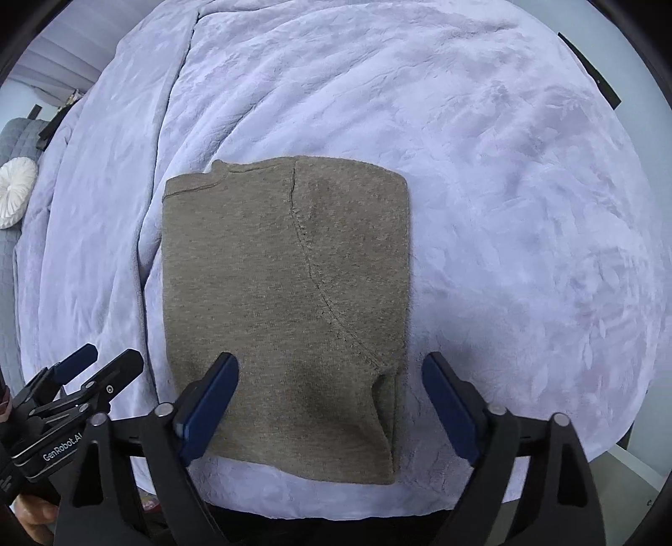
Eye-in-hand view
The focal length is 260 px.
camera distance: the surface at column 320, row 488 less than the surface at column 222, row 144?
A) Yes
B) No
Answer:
A) Yes
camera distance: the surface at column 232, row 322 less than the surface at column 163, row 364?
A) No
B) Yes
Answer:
B) Yes
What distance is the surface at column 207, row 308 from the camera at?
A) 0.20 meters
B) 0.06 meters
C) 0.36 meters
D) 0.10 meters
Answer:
A) 0.20 meters
